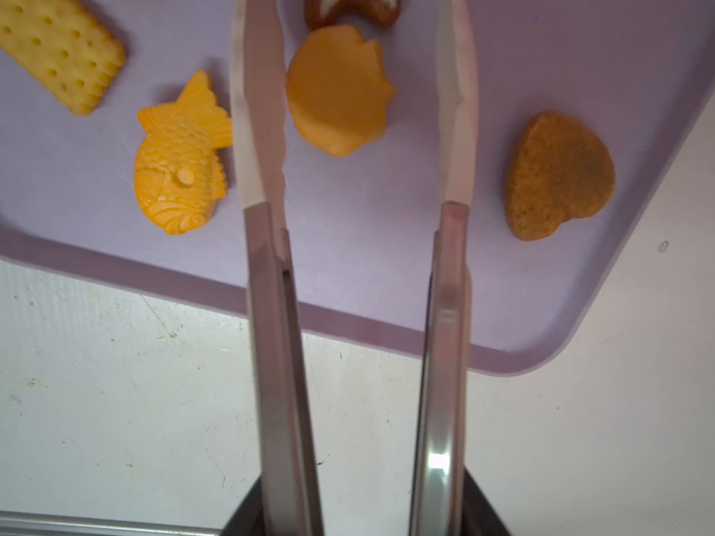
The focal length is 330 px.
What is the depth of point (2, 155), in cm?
15.1
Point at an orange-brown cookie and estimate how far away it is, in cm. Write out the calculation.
Location: (560, 176)
Endpoints: (528, 123), (572, 218)
Size in the image = √((572 − 528)² + (218 − 123)²) = 105 px
Real size ≈ 4.8 cm
Depth = focal length × real size / size in the image = 330 × 4.8 / 105 = 15.1 cm
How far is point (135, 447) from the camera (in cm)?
22.0
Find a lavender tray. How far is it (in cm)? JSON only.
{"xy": [616, 56], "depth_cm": 14.5}
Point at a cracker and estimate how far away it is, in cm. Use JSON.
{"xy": [31, 17], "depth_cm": 12.6}
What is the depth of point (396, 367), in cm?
20.4
